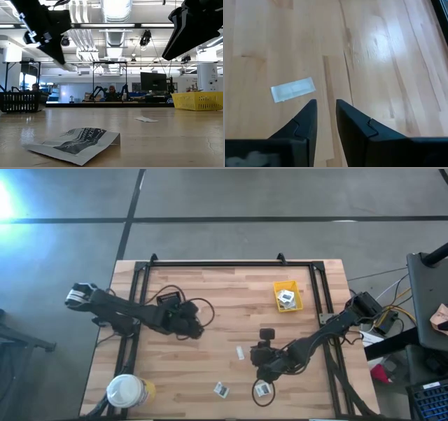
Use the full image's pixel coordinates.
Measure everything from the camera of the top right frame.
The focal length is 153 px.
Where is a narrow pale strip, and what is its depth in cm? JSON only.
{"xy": [292, 89], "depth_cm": 21.5}
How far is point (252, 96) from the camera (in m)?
0.19
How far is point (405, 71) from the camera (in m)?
0.32
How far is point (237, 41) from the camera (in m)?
0.20
